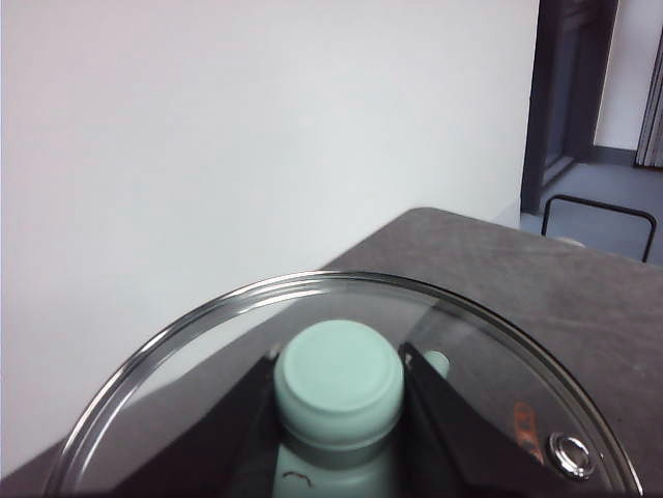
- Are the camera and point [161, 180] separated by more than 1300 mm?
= no
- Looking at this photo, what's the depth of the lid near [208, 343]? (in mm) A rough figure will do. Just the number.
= 165
